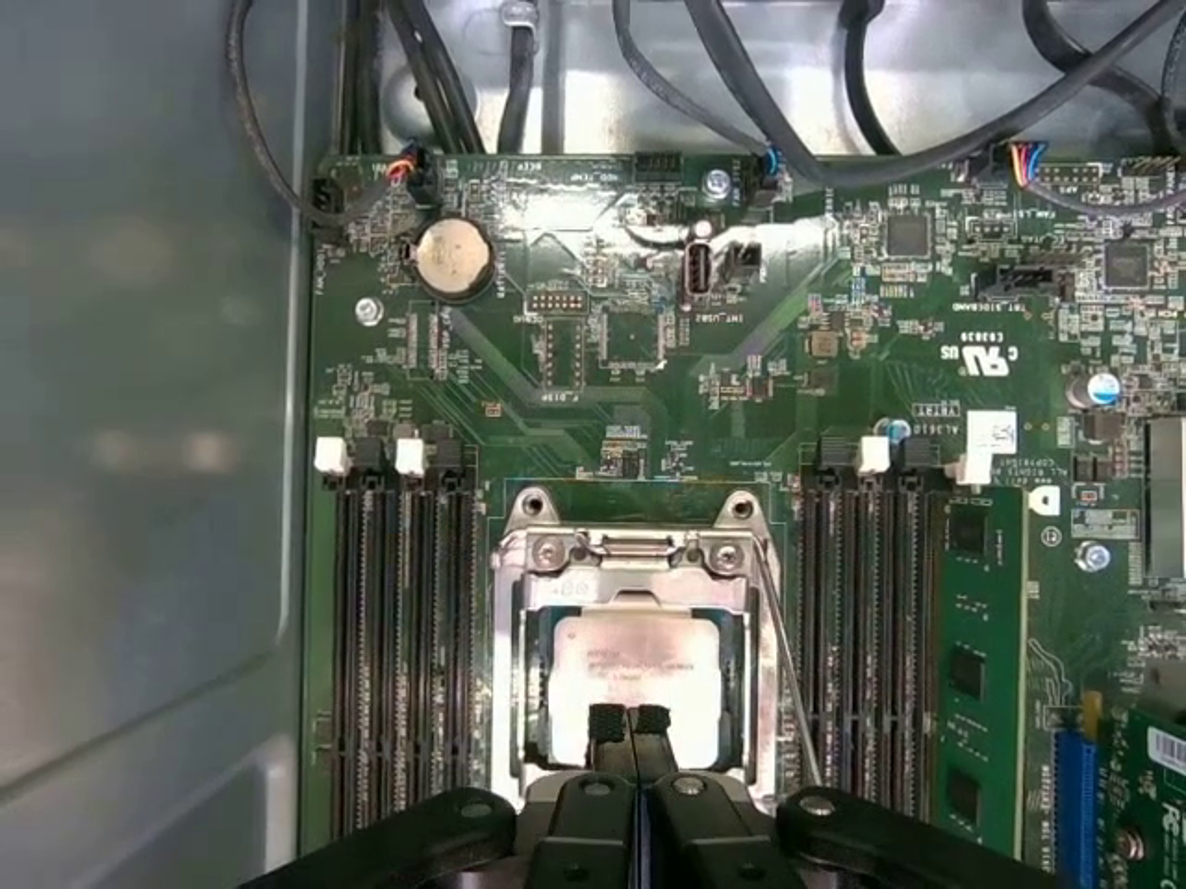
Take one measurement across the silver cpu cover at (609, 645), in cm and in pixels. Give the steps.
True size ~ 7.5 cm
Endpoints: (496, 644), (778, 647)
Size in the image = sqrt((778 - 496)**2 + (647 - 644)**2) = 282 px
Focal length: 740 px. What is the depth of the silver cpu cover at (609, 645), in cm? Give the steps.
Depth = focal length * true size / size in the image = 740 * 7.5 / 282 = 19.7 cm
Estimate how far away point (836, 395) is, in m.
0.20
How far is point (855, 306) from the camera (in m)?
0.20
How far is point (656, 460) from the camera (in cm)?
19.8
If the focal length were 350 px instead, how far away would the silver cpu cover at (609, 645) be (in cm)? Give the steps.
Depth = focal length * true size / size in the image = 350 * 7.5 / 282 = 9.3 cm
